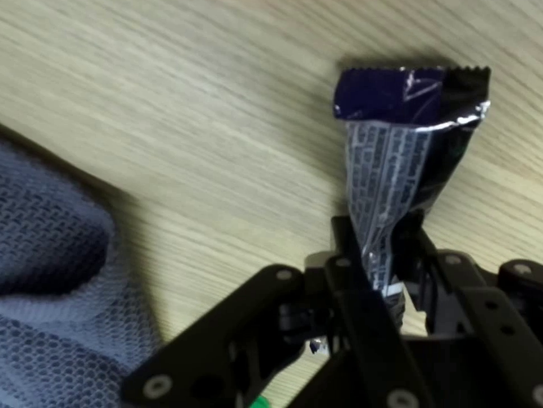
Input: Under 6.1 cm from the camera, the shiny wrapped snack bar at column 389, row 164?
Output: No.
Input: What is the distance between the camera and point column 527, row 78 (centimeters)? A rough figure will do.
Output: 13 cm.
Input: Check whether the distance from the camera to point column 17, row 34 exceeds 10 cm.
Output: Yes.
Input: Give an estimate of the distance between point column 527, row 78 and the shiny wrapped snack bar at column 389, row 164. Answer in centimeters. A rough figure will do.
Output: 6 cm.
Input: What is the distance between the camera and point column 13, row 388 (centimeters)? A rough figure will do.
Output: 26 cm.
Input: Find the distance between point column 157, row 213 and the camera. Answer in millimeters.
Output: 180 mm.
